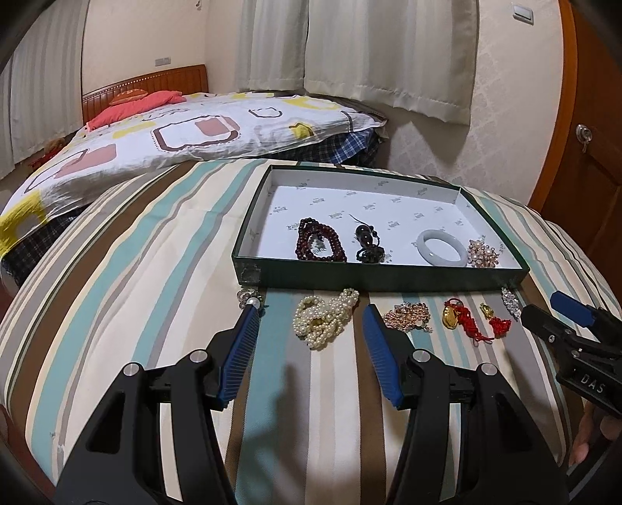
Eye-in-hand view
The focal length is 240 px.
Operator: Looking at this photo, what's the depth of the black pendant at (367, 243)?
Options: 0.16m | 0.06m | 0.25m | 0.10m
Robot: 0.25m
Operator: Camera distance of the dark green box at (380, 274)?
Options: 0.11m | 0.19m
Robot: 0.19m
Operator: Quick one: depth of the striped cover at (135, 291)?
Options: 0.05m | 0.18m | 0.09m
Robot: 0.18m
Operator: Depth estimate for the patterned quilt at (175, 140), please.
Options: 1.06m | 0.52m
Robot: 0.52m
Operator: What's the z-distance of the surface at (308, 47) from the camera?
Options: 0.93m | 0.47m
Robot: 0.93m
